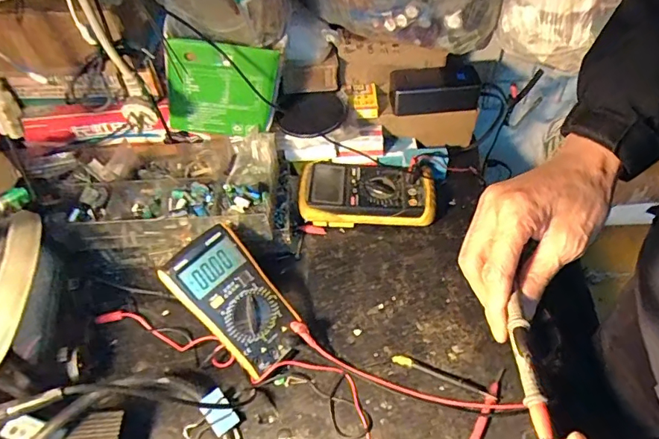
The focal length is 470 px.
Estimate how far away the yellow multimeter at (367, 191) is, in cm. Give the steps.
Edge pixels: (298, 193), (436, 199)
True size ≈ 20.0 cm
Size in pixels = √((436 - 298)² + (199 - 193)²) = 138 px
Depth = focal length · true size / size in pixels = 470 · 20.0 / 138 = 68.1 cm
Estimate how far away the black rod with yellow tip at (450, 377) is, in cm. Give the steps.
Edge pixels: (392, 356), (497, 396)
True size ≈ 12.6 cm
Size in pixels = √((497 - 392)² + (396 - 356)²) = 112 px
Depth = focal length · true size / size in pixels = 470 · 12.6 / 112 = 52.9 cm
